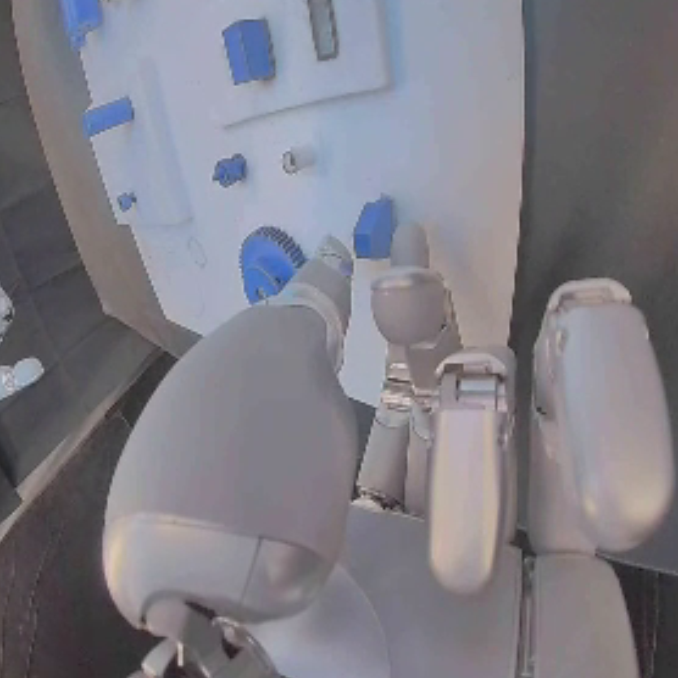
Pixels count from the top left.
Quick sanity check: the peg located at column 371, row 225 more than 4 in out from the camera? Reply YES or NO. YES
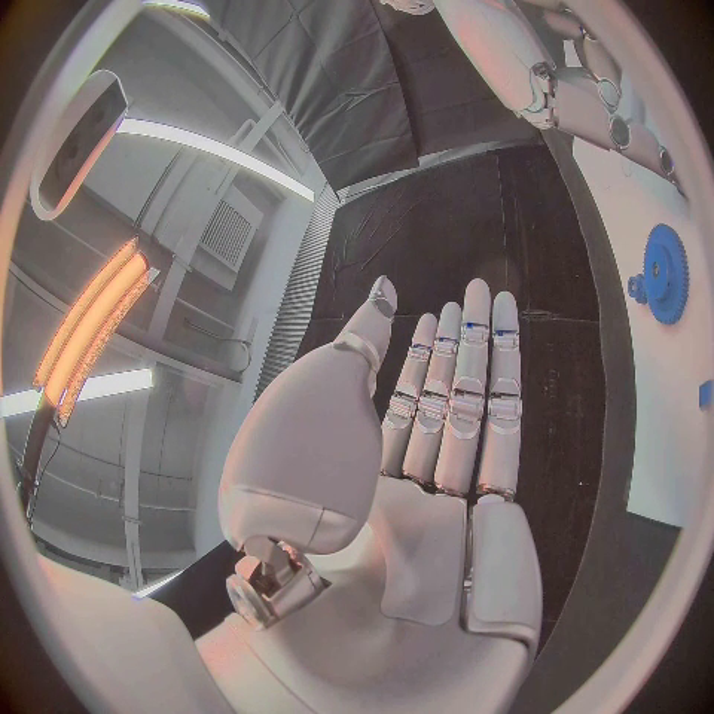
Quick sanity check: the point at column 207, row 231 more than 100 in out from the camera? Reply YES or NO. NO
